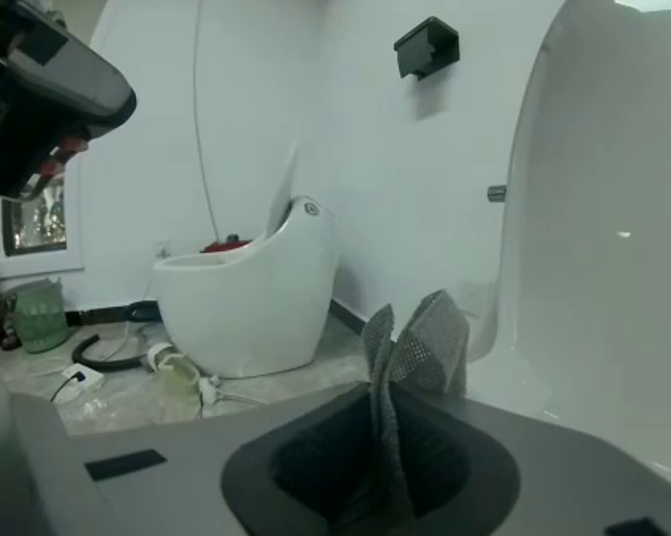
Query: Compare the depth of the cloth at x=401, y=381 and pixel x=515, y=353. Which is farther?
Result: Pixel x=515, y=353
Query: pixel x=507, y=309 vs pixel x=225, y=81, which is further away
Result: Pixel x=225, y=81
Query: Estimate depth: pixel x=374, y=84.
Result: 36.1 inches
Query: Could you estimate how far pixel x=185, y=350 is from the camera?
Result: 32.3 inches
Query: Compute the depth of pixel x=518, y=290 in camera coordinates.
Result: 5.7 inches
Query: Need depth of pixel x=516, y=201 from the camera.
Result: 5.8 inches
